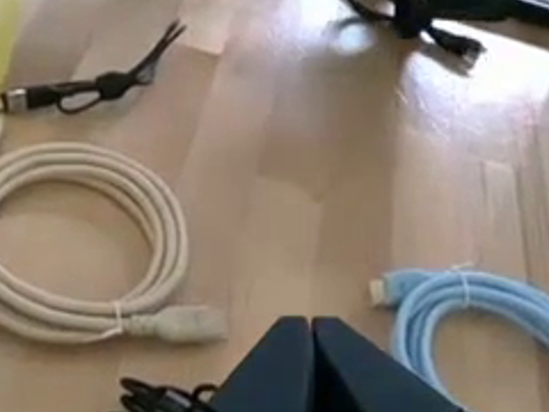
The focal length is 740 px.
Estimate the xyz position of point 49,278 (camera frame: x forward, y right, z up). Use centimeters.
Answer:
(39.9, -12.4, -4.0)

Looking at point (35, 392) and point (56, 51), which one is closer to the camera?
point (35, 392)

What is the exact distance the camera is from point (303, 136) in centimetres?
53.3

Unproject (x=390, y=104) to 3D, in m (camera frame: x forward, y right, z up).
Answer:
(0.585, 0.089, 0.079)

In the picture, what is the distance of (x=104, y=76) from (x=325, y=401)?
444 millimetres

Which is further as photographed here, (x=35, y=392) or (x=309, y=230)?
(x=309, y=230)

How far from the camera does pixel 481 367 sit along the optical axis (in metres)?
0.436

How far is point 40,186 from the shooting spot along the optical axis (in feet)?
1.445

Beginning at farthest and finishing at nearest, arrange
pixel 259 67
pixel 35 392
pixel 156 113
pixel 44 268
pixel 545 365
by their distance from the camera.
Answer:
1. pixel 259 67
2. pixel 156 113
3. pixel 545 365
4. pixel 44 268
5. pixel 35 392

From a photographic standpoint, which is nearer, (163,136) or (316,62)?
(163,136)

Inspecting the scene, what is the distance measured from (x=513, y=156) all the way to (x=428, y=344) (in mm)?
222

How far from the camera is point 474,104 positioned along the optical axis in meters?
0.615

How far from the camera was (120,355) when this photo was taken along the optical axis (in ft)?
1.245

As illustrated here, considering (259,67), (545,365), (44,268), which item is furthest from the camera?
(259,67)

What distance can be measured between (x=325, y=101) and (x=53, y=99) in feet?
0.665

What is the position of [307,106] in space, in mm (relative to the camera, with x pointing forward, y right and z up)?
(557, 24, 74)

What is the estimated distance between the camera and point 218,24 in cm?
59.7

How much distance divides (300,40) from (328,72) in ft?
0.137

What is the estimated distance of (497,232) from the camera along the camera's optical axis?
20.44 inches

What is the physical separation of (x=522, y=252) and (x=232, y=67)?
249 millimetres

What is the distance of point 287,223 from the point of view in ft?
1.550

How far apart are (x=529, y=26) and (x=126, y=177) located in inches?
18.13

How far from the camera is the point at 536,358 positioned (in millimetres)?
451
